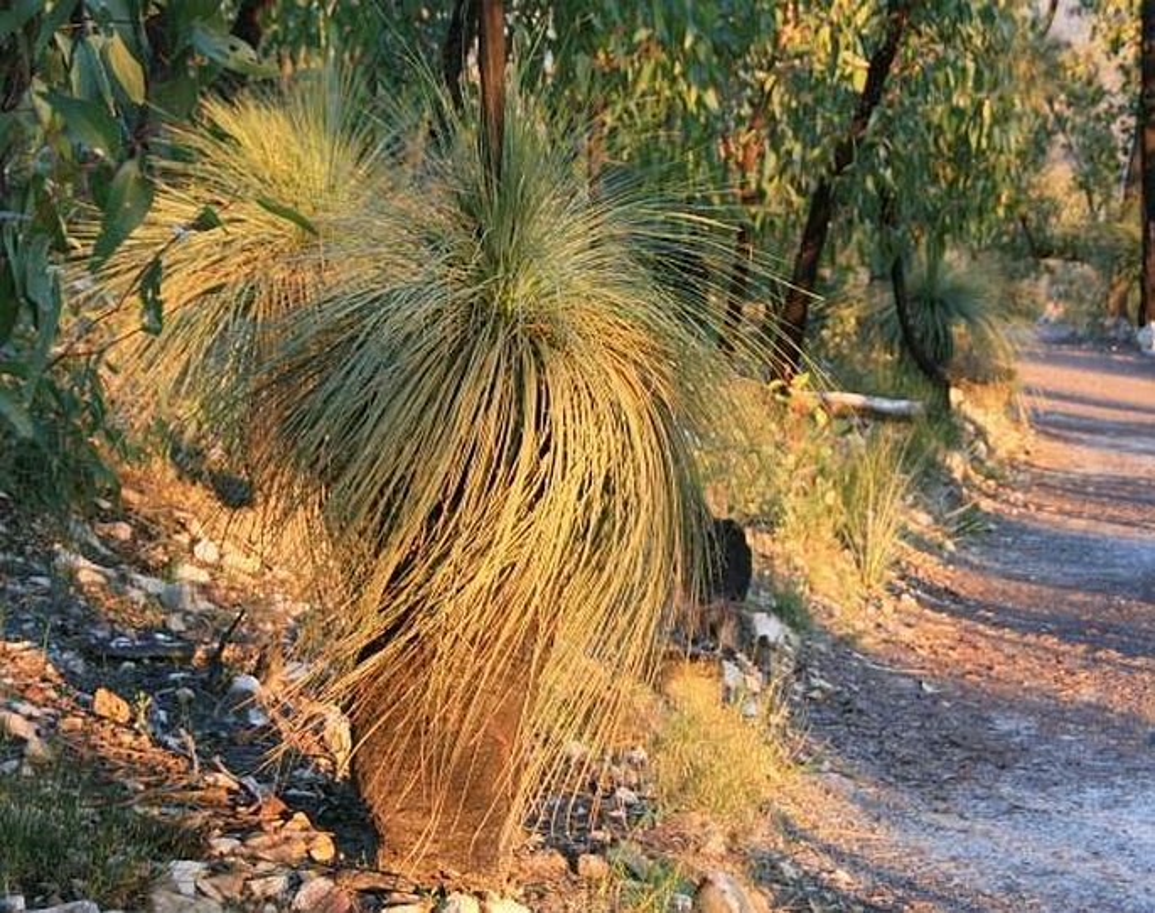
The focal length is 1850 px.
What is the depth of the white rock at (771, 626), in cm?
772.3
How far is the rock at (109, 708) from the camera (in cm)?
491.8
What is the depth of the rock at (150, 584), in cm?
620.3
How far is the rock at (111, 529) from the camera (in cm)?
664.8
